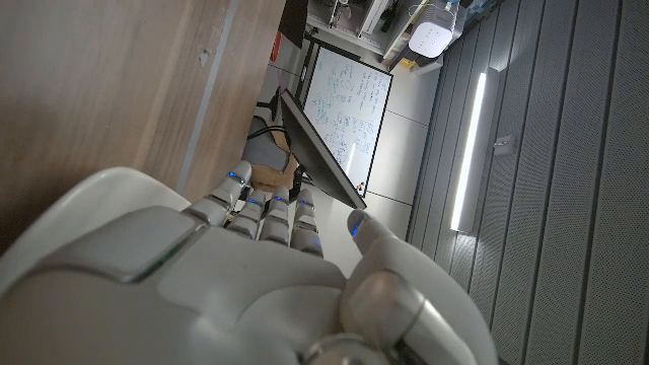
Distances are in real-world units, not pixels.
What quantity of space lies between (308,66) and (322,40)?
1.283 ft

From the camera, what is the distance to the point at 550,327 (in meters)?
1.115

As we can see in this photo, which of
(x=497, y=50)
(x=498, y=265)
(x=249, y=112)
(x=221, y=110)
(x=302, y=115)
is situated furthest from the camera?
(x=497, y=50)

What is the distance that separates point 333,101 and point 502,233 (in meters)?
1.607

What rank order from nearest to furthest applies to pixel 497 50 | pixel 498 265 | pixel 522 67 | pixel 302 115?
pixel 302 115, pixel 498 265, pixel 522 67, pixel 497 50

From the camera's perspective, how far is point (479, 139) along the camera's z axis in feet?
5.721

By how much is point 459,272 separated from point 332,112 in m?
1.605

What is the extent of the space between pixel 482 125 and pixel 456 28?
0.913m

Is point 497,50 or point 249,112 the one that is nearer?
point 249,112

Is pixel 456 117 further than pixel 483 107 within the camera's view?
Yes

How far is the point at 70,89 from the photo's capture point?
10.7cm

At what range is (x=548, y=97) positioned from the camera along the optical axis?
4.599 feet

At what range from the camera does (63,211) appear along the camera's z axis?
10.0 cm

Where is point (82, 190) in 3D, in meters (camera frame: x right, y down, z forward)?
(-0.112, 0.001, 0.106)

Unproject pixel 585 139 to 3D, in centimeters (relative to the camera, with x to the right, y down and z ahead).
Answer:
(137.9, -23.3, 116.8)

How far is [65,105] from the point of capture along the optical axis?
0.107 metres

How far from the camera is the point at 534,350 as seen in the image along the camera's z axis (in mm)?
1150

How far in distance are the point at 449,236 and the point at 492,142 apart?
74.5 cm

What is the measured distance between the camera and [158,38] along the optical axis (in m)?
0.155

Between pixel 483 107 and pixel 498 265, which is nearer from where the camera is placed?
pixel 498 265

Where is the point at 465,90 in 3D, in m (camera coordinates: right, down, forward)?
(1.369, -0.843, 2.109)

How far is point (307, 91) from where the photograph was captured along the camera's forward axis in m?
2.079

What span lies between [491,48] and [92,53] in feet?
8.744
